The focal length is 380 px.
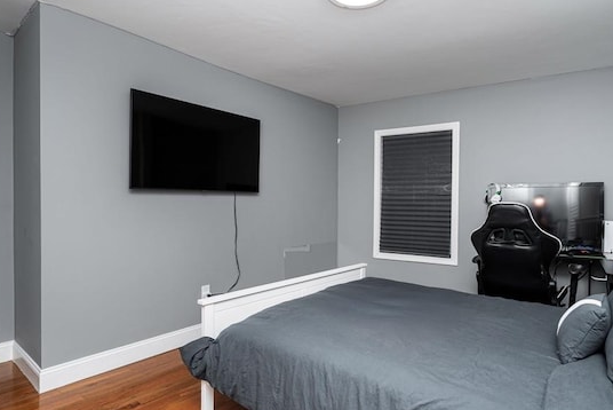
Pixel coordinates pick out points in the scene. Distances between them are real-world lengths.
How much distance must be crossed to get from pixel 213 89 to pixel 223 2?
1.13 m

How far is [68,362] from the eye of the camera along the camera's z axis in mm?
2479

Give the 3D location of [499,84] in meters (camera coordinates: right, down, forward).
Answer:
(1.91, -1.19, 3.70)

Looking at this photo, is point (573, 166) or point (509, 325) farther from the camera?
point (573, 166)

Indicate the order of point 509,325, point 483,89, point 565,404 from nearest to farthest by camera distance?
point 565,404 → point 509,325 → point 483,89

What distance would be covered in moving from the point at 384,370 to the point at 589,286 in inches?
112

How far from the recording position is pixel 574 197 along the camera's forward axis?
3243 mm

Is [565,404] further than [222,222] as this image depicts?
No

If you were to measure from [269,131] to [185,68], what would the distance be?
104cm

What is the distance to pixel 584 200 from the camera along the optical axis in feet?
10.5

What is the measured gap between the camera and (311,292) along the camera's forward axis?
2.61m

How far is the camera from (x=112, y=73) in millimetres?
2685

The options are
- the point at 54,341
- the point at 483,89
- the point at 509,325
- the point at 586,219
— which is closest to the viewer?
the point at 509,325

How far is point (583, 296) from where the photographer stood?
3332mm

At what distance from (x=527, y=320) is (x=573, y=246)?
5.56ft

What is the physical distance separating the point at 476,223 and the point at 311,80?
2200mm

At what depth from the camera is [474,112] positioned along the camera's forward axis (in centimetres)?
384

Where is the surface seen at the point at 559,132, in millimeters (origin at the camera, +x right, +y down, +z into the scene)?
(2318, -663, 3408)

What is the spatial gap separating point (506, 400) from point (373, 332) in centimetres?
65

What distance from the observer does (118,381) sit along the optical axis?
8.27 feet

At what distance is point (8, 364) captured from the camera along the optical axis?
273 cm

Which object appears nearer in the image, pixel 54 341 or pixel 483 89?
pixel 54 341

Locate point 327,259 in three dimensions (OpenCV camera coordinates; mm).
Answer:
(264, 671, 4634)
